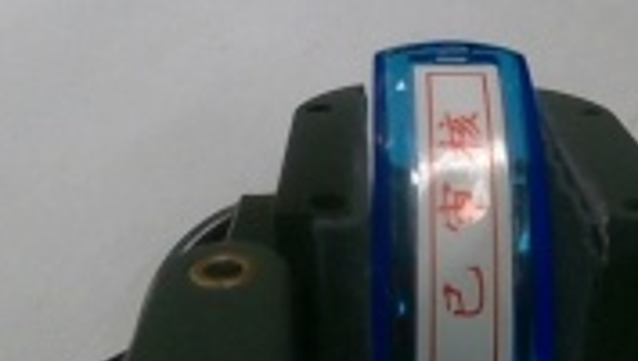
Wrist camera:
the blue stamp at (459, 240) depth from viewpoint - 8.1 cm
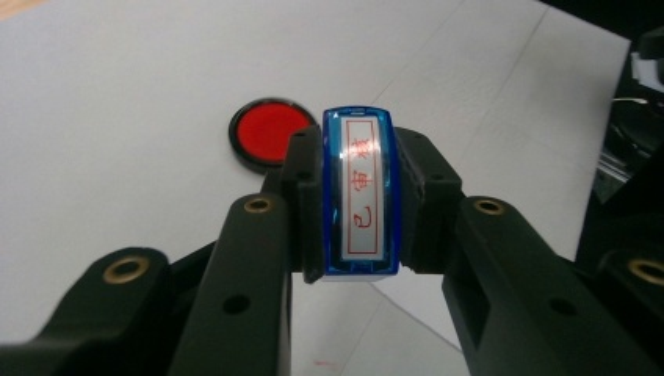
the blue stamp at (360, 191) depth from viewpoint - 8.9 cm
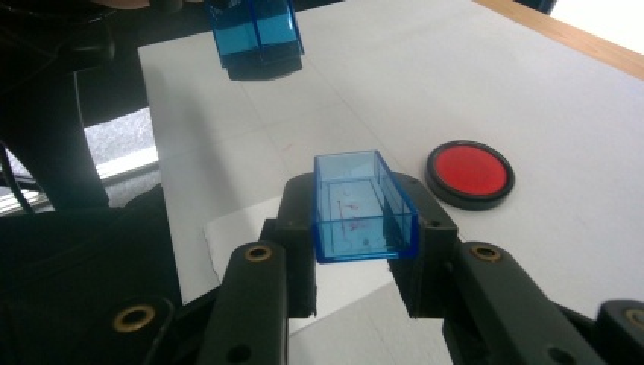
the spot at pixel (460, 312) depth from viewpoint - 6.9 cm
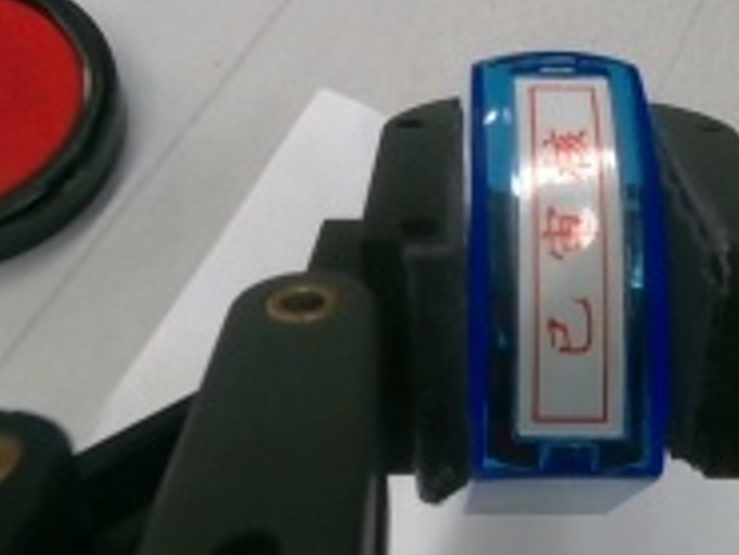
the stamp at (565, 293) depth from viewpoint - 8.1 cm
